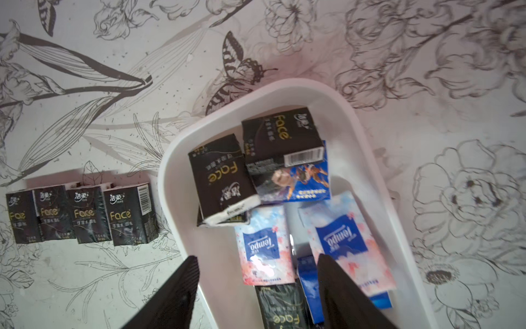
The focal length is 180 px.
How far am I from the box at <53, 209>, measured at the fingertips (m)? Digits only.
0.273
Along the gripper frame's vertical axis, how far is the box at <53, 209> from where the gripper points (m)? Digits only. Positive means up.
-0.058
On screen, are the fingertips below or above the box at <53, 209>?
below
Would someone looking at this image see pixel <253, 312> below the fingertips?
yes
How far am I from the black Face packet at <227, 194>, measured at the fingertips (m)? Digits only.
0.061
